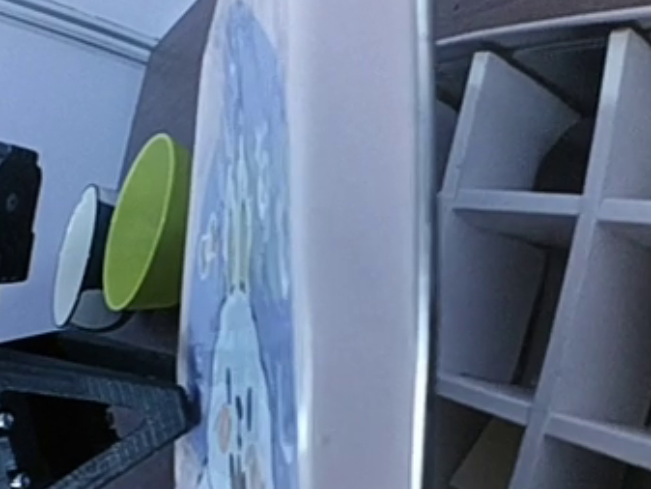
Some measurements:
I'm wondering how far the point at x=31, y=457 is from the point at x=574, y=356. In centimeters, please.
17.3 centimeters
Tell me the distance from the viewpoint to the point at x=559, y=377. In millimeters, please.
126 millimeters
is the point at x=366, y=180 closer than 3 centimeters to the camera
Nope
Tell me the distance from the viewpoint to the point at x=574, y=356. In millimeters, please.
128 millimeters
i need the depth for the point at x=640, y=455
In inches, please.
4.2 inches
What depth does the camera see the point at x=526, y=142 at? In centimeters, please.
17.8 centimeters
